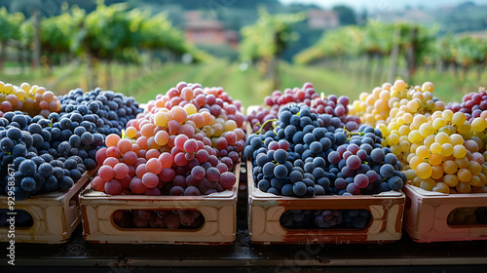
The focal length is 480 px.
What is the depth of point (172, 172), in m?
0.869
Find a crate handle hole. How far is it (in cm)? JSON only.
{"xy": [158, 219], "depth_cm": 86.8}
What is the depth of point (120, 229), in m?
0.863
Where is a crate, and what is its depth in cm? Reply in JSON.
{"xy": [205, 205], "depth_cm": 84.9}
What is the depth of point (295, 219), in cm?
87.2
